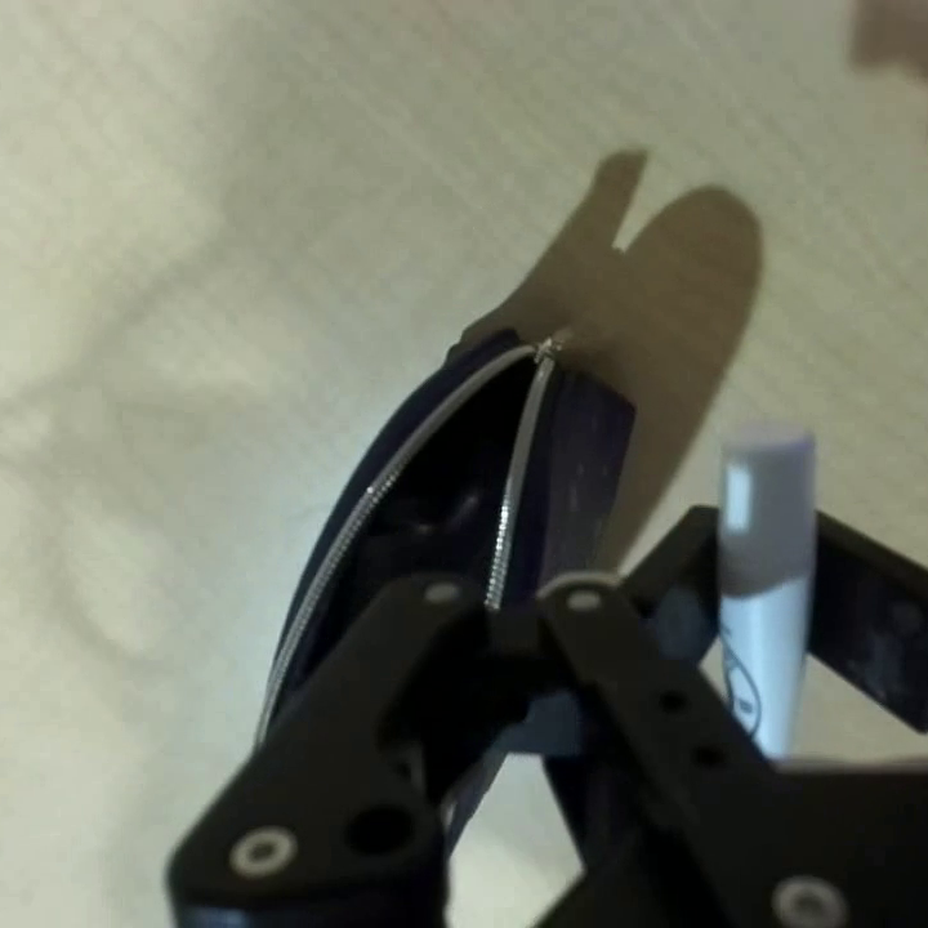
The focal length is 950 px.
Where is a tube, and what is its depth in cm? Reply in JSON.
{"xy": [767, 556], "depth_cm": 15.4}
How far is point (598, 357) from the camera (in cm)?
29.3
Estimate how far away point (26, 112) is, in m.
0.298
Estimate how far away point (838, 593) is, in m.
0.158
